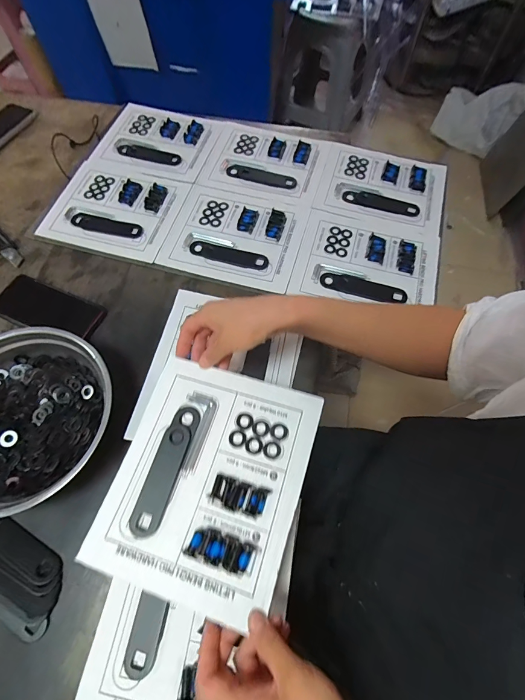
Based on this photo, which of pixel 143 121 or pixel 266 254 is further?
pixel 143 121

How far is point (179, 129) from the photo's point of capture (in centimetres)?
69.4

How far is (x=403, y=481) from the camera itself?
0.948ft

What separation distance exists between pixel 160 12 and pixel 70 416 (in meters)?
1.568

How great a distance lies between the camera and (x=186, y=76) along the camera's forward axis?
1.434 meters

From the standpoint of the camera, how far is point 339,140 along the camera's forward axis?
2.320ft

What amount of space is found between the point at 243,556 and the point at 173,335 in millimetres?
297

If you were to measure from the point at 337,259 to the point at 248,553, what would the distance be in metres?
0.443

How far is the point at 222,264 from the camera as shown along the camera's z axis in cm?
56.0

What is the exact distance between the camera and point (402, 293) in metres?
0.533

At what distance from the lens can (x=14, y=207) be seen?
62.2 cm

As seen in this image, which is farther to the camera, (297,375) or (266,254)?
(266,254)

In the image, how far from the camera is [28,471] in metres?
0.408

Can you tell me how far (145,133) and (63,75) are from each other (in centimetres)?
135.3

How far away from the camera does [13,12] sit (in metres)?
1.574

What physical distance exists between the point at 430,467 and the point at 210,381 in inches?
9.43

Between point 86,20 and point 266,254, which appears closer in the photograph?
point 266,254

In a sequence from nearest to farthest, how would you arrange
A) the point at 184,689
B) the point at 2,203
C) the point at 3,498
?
the point at 184,689 → the point at 3,498 → the point at 2,203

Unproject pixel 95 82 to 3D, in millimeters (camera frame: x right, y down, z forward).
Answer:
(-758, -1213, 1539)

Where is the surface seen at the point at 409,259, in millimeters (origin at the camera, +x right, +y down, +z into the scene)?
(243, -149, 560)

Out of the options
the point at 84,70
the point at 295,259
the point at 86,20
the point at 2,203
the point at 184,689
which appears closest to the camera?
the point at 184,689

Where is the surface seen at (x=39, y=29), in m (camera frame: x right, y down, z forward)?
(-0.913, -1.314, 1.388)

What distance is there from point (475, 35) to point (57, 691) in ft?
9.502
